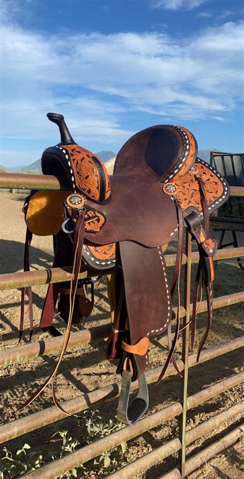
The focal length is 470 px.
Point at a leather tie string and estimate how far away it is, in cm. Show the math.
Position in the image: (173, 288)
Edge pixels: (157, 384), (179, 200)
Size in the image = √((179 − 157)² + (384 − 200)²) = 185 px
Physical size ≈ 56.1 cm
Depth = focal length × physical size ÷ size in the image = 470 × 56.1 ÷ 185 = 142.5 cm
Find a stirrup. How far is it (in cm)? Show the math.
Position in the image: (137, 402)
Edge pixels: (129, 371), (129, 425)
Size in the image = 425 − 371 = 54 px
Physical size ≈ 15.5 cm
Depth = focal length × physical size ÷ size in the image = 470 × 15.5 ÷ 54 = 134.9 cm
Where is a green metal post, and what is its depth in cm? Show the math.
Position in the image: (185, 354)
Edge pixels: (183, 477), (187, 233)
Size in the image = √((187 − 183)² + (477 − 233)²) = 244 px
Physical size ≈ 84.9 cm
Depth = focal length × physical size ÷ size in the image = 470 × 84.9 ÷ 244 = 163.5 cm
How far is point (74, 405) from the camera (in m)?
1.37
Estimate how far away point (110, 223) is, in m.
1.32
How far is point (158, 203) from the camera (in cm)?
143.0
